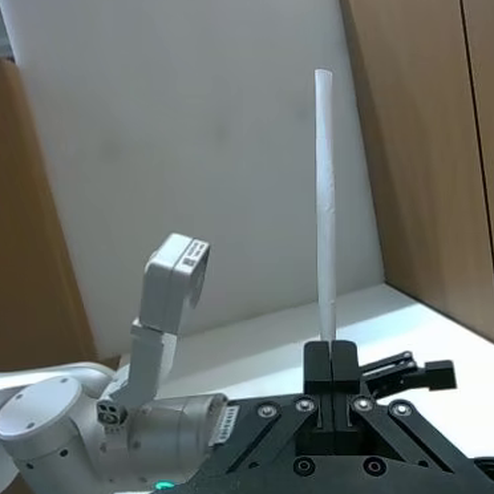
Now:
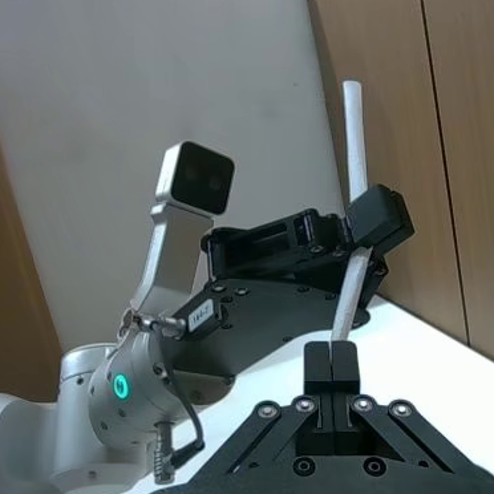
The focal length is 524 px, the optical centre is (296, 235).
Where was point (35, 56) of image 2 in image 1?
[72, 56]
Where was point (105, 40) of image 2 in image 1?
[140, 40]
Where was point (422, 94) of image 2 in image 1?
[459, 94]
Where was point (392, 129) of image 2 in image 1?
[426, 128]
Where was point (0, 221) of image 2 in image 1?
[38, 218]
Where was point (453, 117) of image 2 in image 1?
[491, 117]
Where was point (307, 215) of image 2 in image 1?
moved
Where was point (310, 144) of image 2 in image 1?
[340, 143]
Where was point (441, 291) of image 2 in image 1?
[475, 291]
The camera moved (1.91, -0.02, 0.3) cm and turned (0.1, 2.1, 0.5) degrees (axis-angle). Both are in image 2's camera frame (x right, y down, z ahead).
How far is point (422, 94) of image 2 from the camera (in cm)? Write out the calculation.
Same point in image 1: (459, 94)
Lens distortion: small
With the camera's turn undone = (459, 94) rotated by (-0.1, -2.1, -0.5) degrees = (437, 95)
Shift in x = 437 − 422 = 15 px
Pixels from centre = 437 − 296 = 141 px
Depth = (focal length × move right − pixels from centre × move ahead) / shift = (524 × 1.91 − 141 × 0.3) / 15 = (1000.84 − 42.3) / 15 = 958.54 / 15 = 63.9 cm
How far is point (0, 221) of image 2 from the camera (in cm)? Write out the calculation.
Same point in image 1: (38, 218)
Lens distortion: small
With the camera's turn undone = (38, 218) rotated by (-0.1, -2.1, -0.5) degrees = (14, 221)
Shift in x = 14 − 0 = 14 px
Pixels from centre = 14 − 296 = -282 px
Depth = (focal length × move right − pixels from centre × move ahead) / shift = (524 × 1.91 − (-282) × 0.3) / 14 = (1000.84 − (-84.6)) / 14 = 1085.44 / 14 = 77.5 cm
